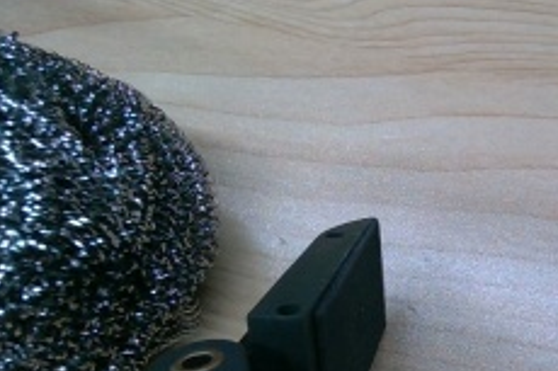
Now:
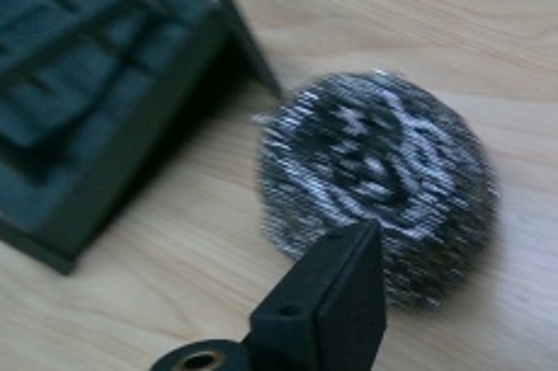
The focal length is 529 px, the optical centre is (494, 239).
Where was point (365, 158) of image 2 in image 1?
out of view
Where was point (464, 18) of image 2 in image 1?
out of view
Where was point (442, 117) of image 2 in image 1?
[73, 93]
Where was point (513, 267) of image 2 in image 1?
hidden
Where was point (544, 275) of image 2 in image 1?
hidden
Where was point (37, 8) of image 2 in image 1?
out of view
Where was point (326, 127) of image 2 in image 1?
out of view
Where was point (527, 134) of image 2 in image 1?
[294, 122]
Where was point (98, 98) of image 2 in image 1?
out of view
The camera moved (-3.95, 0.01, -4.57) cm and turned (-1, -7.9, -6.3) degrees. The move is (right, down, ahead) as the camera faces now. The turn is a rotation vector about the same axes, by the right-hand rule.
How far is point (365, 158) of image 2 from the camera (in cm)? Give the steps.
In image 1: out of view, so can't triangulate
Depth ≈ 12.9 cm
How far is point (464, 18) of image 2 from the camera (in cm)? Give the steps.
In image 1: out of view, so can't triangulate
Depth ≈ 21.3 cm
